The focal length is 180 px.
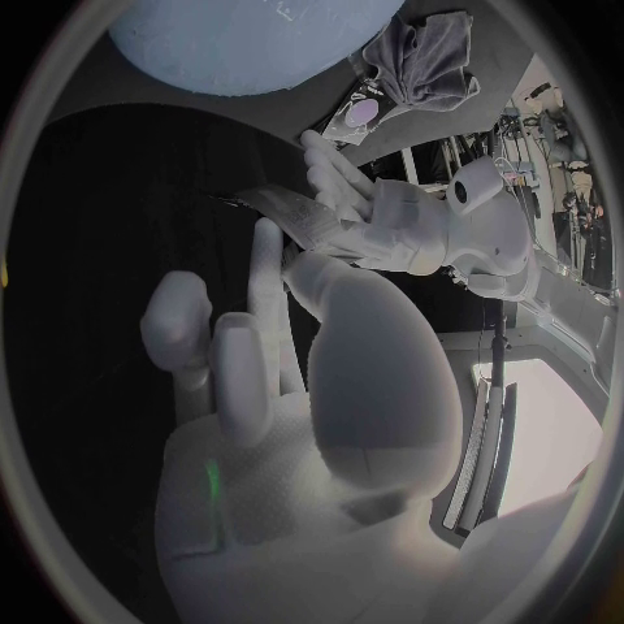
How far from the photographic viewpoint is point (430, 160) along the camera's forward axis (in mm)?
1305

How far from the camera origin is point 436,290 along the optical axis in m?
2.349

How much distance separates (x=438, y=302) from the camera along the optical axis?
2352 millimetres

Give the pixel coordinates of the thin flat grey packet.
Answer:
(273, 207)

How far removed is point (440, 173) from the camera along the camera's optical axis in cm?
125.3

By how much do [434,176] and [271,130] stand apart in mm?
1938

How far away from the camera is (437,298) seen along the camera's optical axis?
235.8cm

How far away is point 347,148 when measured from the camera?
0.446 meters

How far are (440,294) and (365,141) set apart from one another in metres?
2.720

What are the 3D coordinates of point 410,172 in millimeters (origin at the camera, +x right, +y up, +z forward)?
(935, 1017, 1238)

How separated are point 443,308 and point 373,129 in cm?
283.7

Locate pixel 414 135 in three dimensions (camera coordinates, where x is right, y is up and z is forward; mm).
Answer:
(337, 446, 384)

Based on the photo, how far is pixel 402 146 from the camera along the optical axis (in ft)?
1.456

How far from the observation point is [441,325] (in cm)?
238.0
